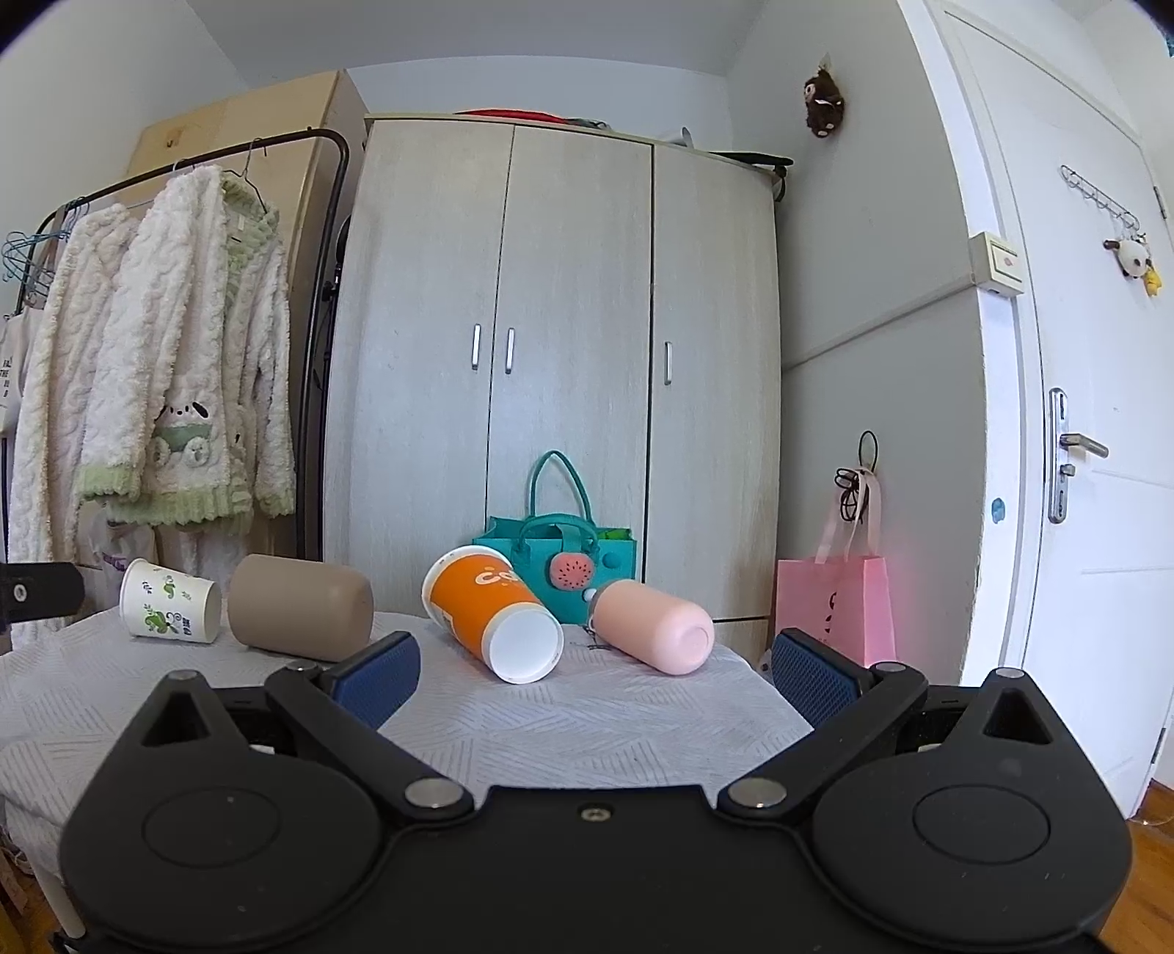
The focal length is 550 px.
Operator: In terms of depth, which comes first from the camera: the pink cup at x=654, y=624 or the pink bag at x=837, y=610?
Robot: The pink cup.
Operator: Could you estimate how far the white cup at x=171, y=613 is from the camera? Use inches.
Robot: Approximately 13.0 in.
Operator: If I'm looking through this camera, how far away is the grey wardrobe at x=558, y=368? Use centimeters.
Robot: Approximately 114.3 cm.
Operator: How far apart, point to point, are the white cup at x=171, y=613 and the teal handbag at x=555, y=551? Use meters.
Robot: Approximately 0.677 m.
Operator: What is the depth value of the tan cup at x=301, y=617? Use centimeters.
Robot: Approximately 35.1 cm.
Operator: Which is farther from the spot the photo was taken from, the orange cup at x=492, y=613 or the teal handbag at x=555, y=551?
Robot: The teal handbag.
